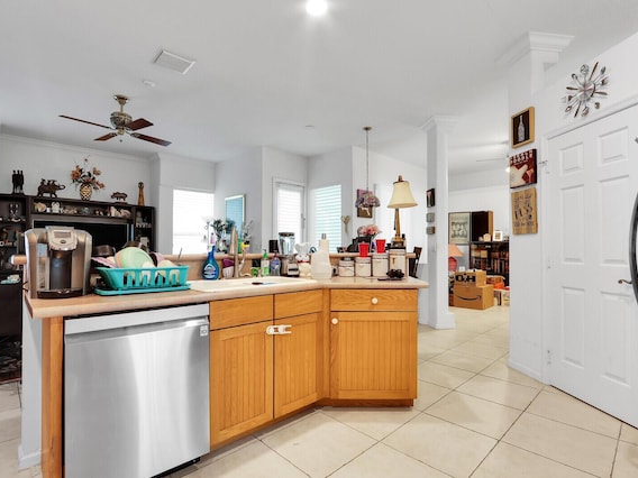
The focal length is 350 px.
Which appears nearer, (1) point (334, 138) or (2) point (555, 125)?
(2) point (555, 125)

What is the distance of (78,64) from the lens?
10.9 feet

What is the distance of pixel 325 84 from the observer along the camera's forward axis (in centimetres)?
385

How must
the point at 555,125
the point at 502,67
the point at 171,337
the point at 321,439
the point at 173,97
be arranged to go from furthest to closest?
the point at 173,97, the point at 502,67, the point at 555,125, the point at 321,439, the point at 171,337

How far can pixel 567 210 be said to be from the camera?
2.68 m

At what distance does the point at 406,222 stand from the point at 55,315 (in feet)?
23.0

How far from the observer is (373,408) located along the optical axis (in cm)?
238

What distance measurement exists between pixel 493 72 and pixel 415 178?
14.1 ft

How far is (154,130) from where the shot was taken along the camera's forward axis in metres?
5.28

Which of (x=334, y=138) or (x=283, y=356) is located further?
(x=334, y=138)

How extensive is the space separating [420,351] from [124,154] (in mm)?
6188

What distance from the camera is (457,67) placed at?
352 centimetres

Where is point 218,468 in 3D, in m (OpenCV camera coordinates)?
(-0.51, 1.16, 1.73)

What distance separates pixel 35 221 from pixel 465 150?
7422mm

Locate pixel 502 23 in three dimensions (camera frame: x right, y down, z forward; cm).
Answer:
(148, -175, 281)

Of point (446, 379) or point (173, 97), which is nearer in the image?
point (446, 379)

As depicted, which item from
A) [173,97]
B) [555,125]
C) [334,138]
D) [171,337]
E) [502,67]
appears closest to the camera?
[171,337]

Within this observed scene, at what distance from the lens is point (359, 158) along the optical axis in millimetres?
6300

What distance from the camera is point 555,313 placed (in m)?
2.79

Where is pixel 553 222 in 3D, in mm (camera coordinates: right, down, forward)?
(1893, -132, 2821)

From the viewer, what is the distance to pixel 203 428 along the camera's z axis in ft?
5.48

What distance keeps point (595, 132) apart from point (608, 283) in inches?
41.2

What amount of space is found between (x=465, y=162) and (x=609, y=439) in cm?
622
